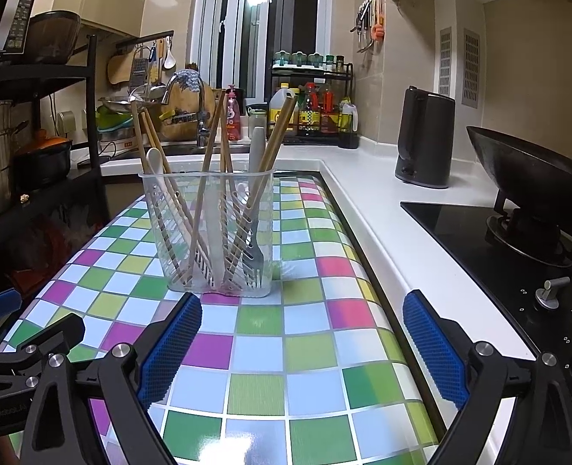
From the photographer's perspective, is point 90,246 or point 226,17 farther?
point 226,17

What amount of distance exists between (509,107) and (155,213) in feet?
3.23

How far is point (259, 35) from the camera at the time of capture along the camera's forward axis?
1.16 m

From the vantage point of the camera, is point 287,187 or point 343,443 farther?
point 287,187

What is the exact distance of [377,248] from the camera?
1.072ft

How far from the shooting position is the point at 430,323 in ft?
0.27

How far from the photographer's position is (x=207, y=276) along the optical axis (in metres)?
0.31

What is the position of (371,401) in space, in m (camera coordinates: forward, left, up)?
(0.182, -0.070, -0.144)

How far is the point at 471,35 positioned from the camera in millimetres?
555

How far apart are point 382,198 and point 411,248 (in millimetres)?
199

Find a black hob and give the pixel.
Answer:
(530, 287)

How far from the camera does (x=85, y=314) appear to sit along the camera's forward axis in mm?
252

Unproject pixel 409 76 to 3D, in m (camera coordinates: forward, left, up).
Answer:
(0.772, -0.447, 0.571)

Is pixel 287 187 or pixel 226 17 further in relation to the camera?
pixel 226 17

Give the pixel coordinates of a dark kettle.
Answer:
(424, 138)

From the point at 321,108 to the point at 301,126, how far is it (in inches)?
5.16

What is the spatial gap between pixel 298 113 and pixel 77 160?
3.398ft

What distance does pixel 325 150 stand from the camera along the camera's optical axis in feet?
3.31

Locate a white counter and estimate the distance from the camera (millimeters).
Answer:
(387, 218), 406 millimeters

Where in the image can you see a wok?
(538,179)

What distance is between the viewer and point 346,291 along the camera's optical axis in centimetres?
32.0

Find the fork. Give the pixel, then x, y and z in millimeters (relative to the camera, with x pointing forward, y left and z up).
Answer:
(256, 218), at (276, 31, 15)
